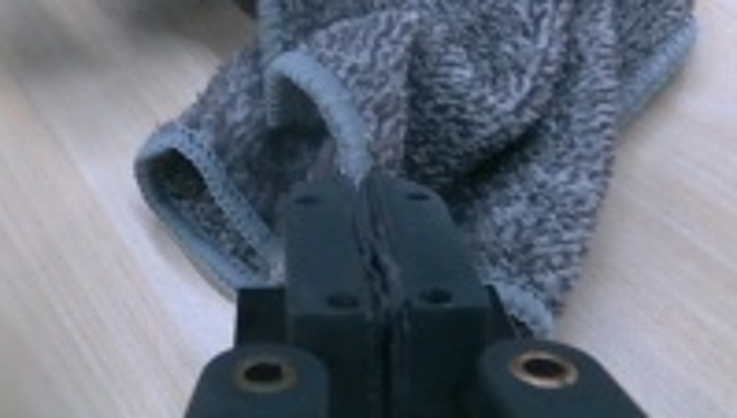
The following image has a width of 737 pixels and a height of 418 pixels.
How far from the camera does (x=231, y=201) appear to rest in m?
0.16

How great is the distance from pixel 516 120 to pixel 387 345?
0.08 metres

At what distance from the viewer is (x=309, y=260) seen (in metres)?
0.09

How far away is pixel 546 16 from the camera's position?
0.538 ft

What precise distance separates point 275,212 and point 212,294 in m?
0.02

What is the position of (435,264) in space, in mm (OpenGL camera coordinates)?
(7, -6, -88)

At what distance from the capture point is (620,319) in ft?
0.51

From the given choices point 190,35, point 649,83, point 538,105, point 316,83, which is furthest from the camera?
point 190,35

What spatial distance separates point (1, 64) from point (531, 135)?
15.0 cm

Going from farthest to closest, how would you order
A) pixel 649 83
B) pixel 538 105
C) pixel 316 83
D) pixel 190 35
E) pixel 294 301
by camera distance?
pixel 190 35 > pixel 649 83 > pixel 538 105 > pixel 316 83 > pixel 294 301

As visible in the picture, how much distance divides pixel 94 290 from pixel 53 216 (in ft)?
0.08

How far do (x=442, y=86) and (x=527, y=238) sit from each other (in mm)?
35

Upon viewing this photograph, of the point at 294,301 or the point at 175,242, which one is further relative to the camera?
the point at 175,242

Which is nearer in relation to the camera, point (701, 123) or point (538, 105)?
point (538, 105)

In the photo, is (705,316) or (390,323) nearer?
(390,323)

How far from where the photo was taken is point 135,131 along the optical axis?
0.20 meters

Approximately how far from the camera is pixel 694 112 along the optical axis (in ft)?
0.61

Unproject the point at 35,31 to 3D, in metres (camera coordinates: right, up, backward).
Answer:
(-0.098, 0.052, -0.227)

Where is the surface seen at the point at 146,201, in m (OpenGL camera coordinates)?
(-0.052, 0.002, -0.183)

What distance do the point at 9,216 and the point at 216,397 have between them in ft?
0.46

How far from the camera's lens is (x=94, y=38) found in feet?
0.73

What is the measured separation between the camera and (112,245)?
0.578 feet

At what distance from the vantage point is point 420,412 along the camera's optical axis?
0.08 metres
